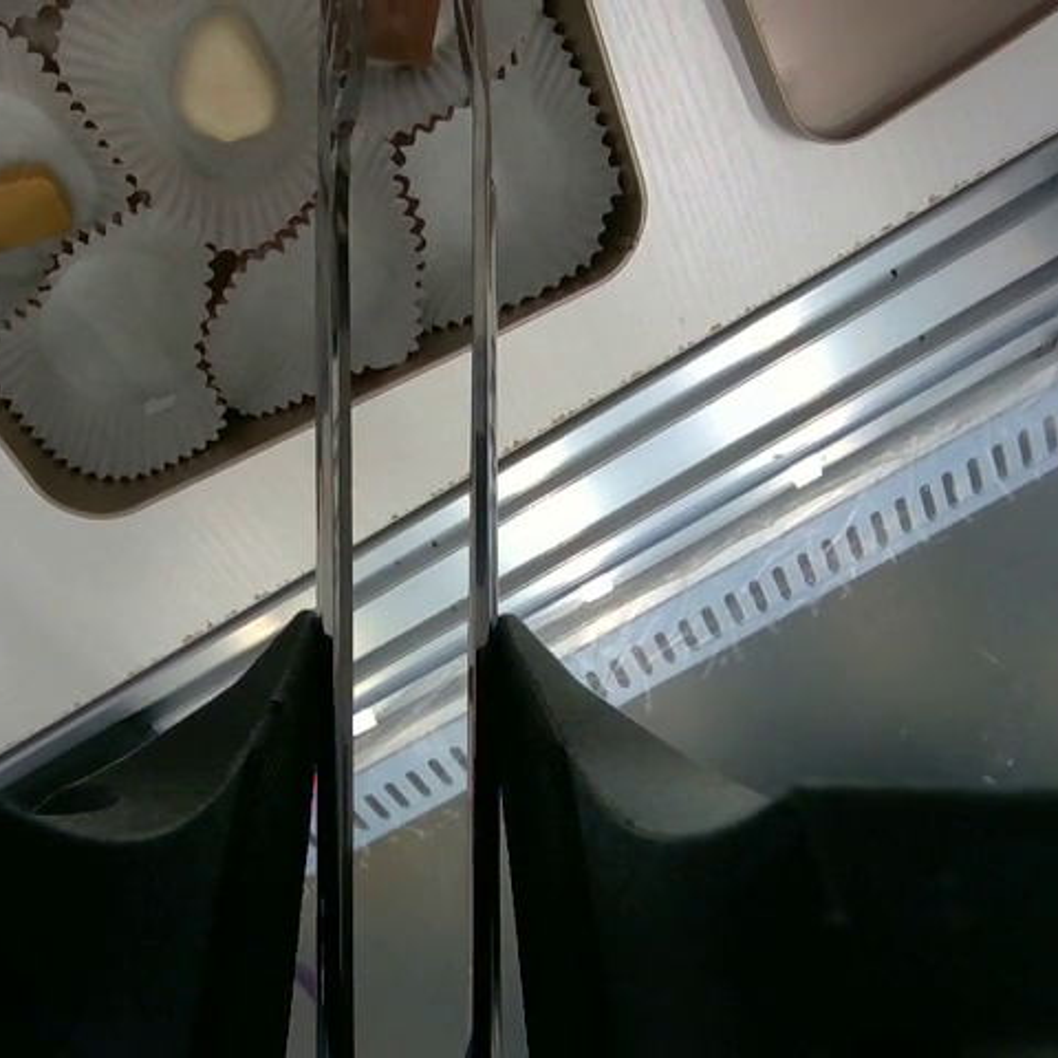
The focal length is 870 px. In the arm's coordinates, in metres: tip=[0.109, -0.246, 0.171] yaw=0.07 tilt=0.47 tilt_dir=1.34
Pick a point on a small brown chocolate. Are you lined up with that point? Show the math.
Small brown chocolate: pixel (395, 45)
Going straight down, the gripper lands at: (337, 388)
Gap right in the image ≈ 0.017 m
Gap up in the image ≈ 0.101 m
Image right, in the arm's axes = (cos(yaw), sin(yaw)) = (cos(0.07), sin(0.07)) = (0.998, 0.070)
Image up, in the arm's axes = (-sin(yaw), cos(yaw)) = (-0.070, 0.998)
Move = gap right · image right + gap up · image up = 0.017 · (0.998, 0.070) + 0.101 · (-0.070, 0.998) = (0.010, 0.102) m
Goal = tip + move = (0.109, -0.246) + (0.010, 0.102) = (0.119, -0.144) m
Length of the move = √(0.010² + 0.102²) = 0.102 m
Lined up (within 0.02 m)? 0.102 ≥ 0.02, so no
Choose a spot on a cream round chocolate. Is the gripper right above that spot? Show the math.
Cream round chocolate: pixel (225, 76)
Going straight down, the gripper lands at: (337, 388)
Gap right in the image ≈ -0.029 m
Gap up in the image ≈ 0.093 m
Image right, in the arm's axes = (cos(yaw), sin(yaw)) = (cos(0.07), sin(0.07)) = (0.998, 0.070)
Image up, in the arm's axes = (-sin(yaw), cos(yaw)) = (-0.070, 0.998)
Move = gap right · image right + gap up · image up = -0.029 · (0.998, 0.070) + 0.093 · (-0.070, 0.998) = (-0.035, 0.091) m
Goal = tip + move = (0.109, -0.246) + (-0.035, 0.091) = (0.074, -0.155) m
Length of the move = √((-0.035)² + 0.091²) = 0.097 m
Lined up (within 0.02 m)? 0.097 ≥ 0.02, so no
